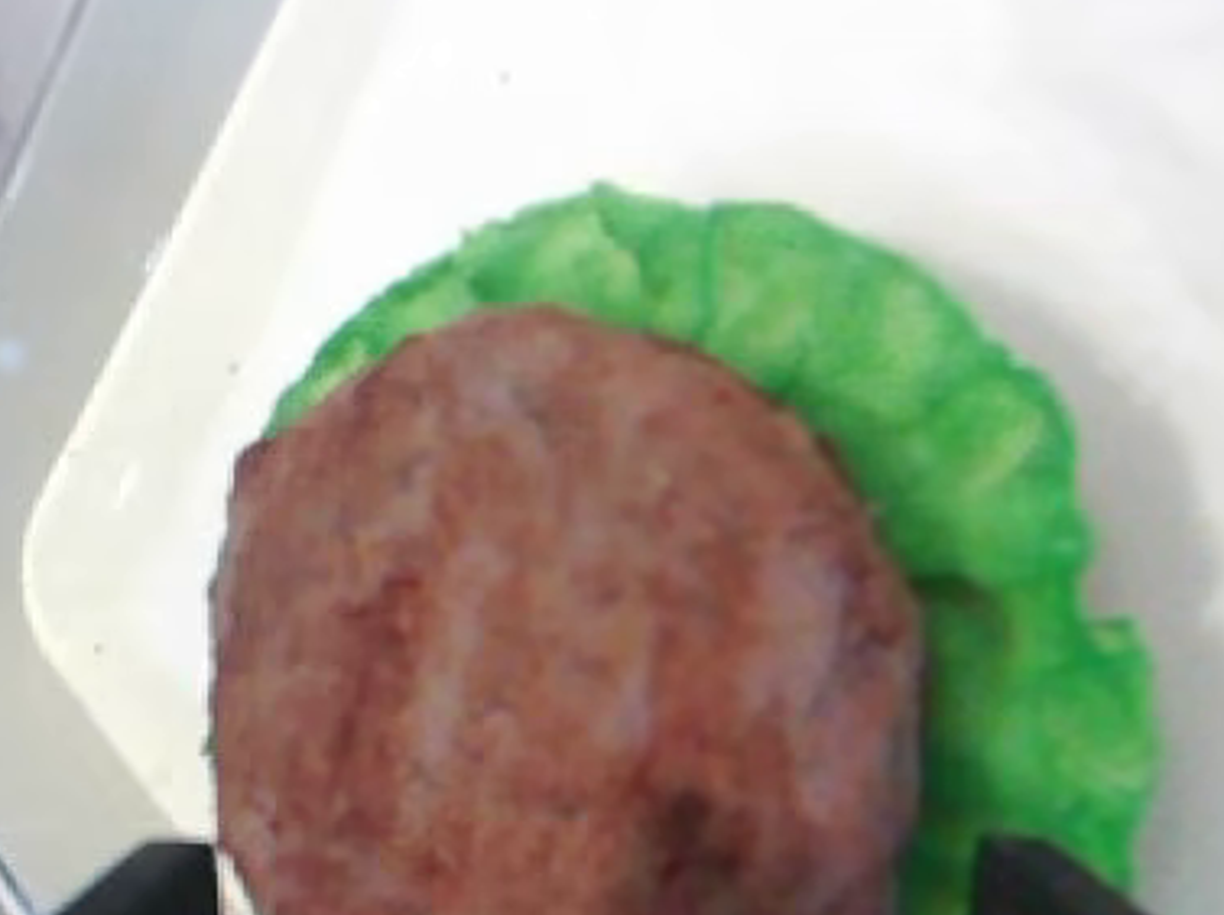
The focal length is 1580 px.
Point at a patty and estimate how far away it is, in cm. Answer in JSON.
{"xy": [569, 673], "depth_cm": 14.3}
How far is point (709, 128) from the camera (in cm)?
19.3
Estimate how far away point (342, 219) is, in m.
0.227
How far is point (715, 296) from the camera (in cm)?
17.0
